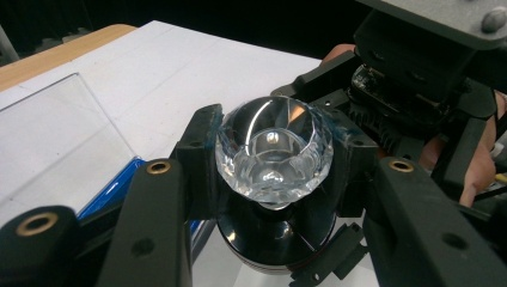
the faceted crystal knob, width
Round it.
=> 4 cm
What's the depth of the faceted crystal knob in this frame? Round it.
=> 9 cm
